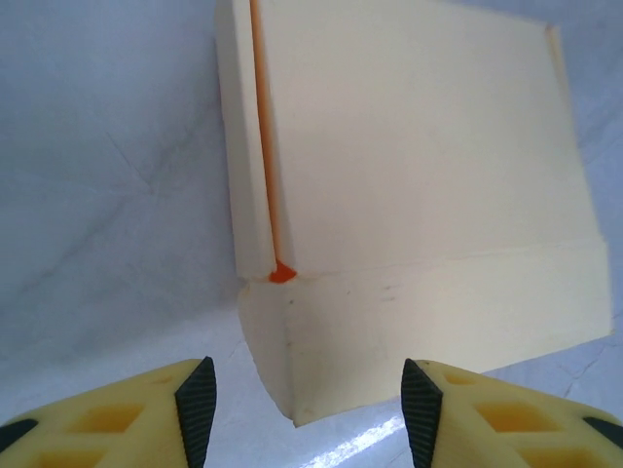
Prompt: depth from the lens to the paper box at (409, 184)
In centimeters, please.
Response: 12.6 centimeters

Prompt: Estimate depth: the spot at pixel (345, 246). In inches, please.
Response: 4.4 inches

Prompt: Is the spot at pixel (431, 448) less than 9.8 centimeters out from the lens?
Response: yes

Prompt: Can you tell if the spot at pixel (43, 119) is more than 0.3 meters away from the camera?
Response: no

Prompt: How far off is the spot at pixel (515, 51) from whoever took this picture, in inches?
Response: 6.3 inches

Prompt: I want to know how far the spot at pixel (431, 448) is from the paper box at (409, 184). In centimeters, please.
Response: 7.9 centimeters

